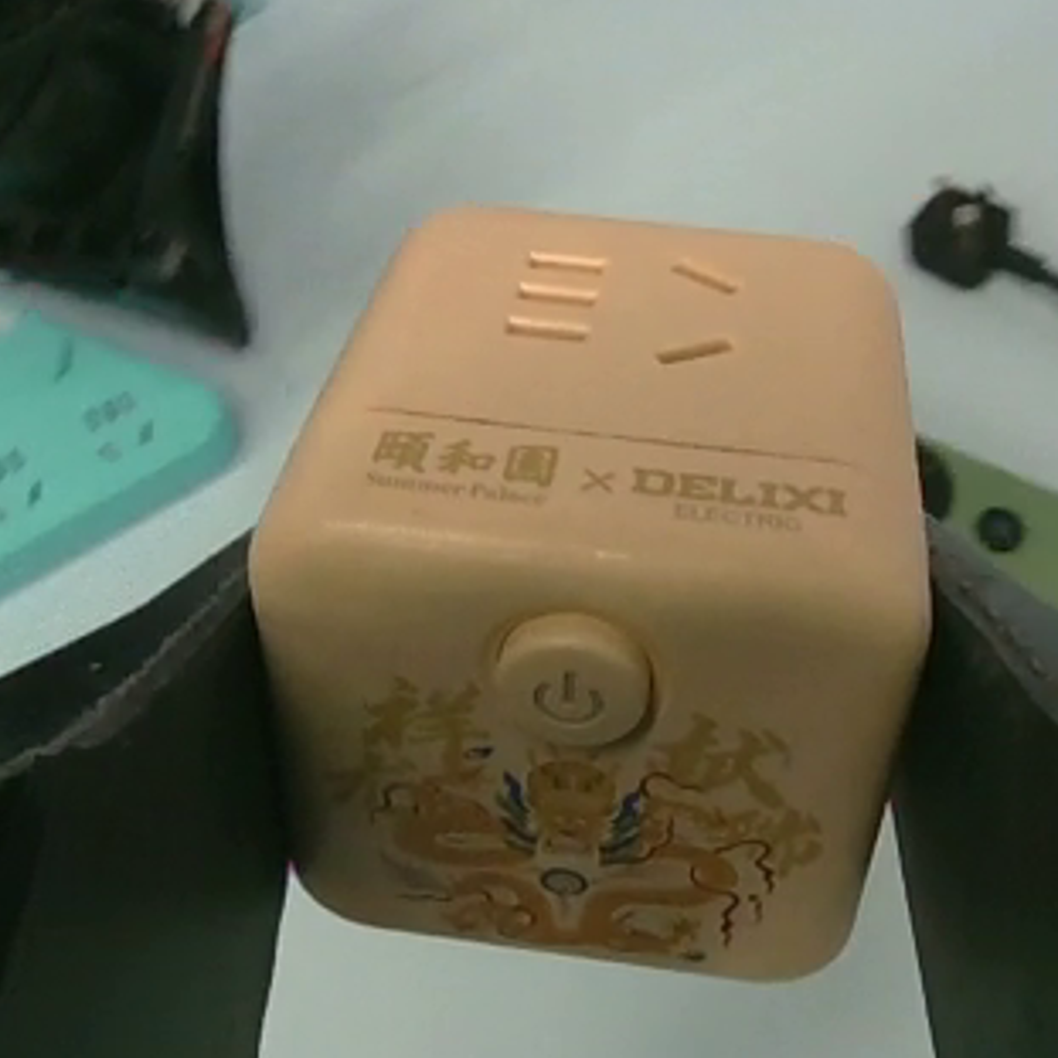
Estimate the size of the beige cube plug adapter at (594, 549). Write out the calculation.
Actual size ≈ 6.9 cm
Opposite edges: (543, 948), (637, 226)
Size in pixels = sqrt((637 - 543)^2 + (948 - 226)^2) = 728 px
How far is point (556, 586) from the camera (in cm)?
10.3
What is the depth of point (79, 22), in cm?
38.1
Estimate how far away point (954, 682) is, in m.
0.104
